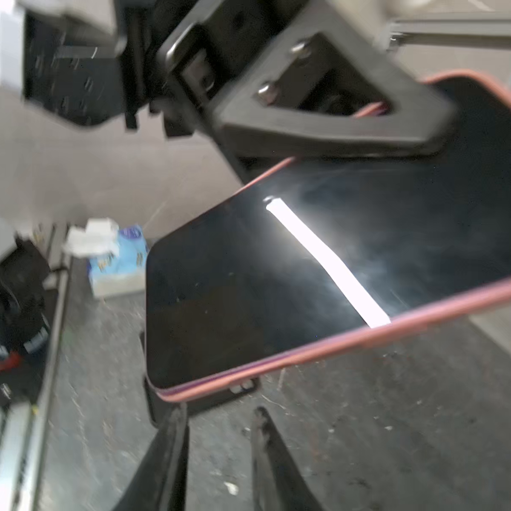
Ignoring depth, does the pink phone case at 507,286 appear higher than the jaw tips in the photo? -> Yes
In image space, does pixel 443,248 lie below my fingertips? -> No
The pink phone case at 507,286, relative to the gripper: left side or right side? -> Right
